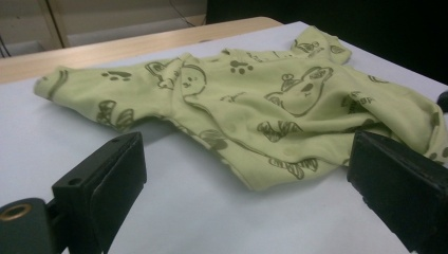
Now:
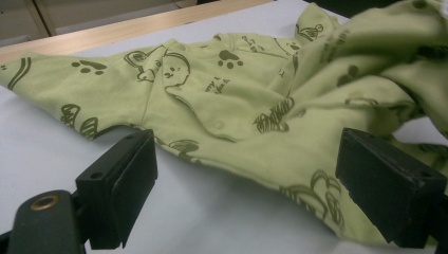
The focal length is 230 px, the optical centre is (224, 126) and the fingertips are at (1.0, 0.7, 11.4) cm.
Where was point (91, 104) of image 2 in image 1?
[124, 100]
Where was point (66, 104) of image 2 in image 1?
[103, 100]
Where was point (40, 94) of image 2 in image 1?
[79, 96]
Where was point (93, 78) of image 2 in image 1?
[122, 83]
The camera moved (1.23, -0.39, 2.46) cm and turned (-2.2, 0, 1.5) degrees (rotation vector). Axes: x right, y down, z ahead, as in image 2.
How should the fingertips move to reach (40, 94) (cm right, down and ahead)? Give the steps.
Same point in image 1: (79, 96)
Lens distortion: small
With the camera's turn undone = (79, 96) rotated by (2.2, 0, -1.5) degrees = (77, 91)
Disparity in x = 77 - 40 = 37 px
Pixels from centre = 77 - 224 = -147 px
Depth = (focal length · move right - pixels from centre · move ahead) / disparity = (230 · 1.23 - (-147) · 2.46) / 37 = (282.9 - (-361.62)) / 37 = 644.52 / 37 = 17.4 cm
Right of the camera ≈ -14.1 cm
Down from the camera ≈ -2.4 cm
Offset = (right, down, depth) - fingertips = (-14.1, -2.4, 17.4) - (1.0, 0.7, 11.4) = (-15.1, -3.1, 6.0) cm
Would closing now pinch that exact spot? no
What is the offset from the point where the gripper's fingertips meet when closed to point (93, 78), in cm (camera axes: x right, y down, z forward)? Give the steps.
Same point in image 1: (122, 83)
Lens distortion: small
With the camera's turn undone = (122, 83) rotated by (2.2, 0, -1.5) degrees = (120, 77)
Disparity in x = 120 - 93 = 27 px
Pixels from centre = 120 - 224 = -104 px
Depth = (focal length · move right - pixels from centre · move ahead) / disparity = (230 · 1.23 - (-104) · 2.46) / 27 = (282.9 - (-255.84)) / 27 = 538.74 / 27 = 20.0 cm
Right of the camera = (x - centre x) · depth / focal length = (93 - 224) · 20.0 / 230 = -11.4 cm
Down from the camera = (y - centre y) · depth / focal length = (78 - 126) · 20.0 / 230 = -4.2 cm
Offset = (right, down, depth) - fingertips = (-11.4, -4.2, 20.0) - (1.0, 0.7, 11.4) = (-12.4, -4.9, 8.6) cm
Would closing now pinch that exact spot? no
